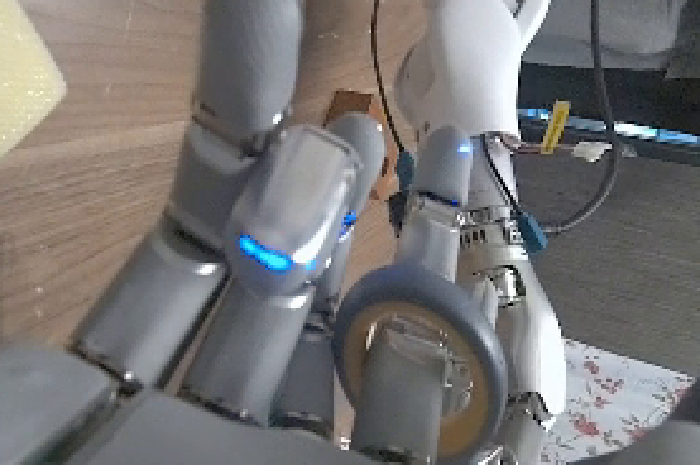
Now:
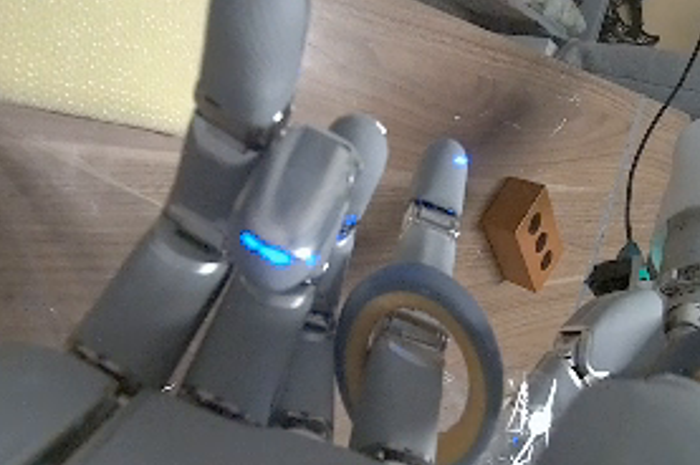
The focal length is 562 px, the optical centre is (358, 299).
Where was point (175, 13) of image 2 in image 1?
out of view
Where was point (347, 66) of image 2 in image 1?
[156, 6]
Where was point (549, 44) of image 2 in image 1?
out of view
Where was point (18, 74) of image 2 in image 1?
out of view
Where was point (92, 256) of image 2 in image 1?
out of view
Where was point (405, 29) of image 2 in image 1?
out of view
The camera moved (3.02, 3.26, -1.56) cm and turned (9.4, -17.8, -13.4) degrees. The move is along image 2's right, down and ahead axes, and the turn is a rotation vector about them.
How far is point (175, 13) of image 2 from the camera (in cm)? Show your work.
Same point in image 1: out of view, so can't triangulate
Depth by eye ≈ 26.4 cm
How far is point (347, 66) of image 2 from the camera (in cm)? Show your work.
Same point in image 1: (156, 6)
Lens distortion: small, but non-square pixels can throw off triangulation
Depth by eye ≈ 36.2 cm
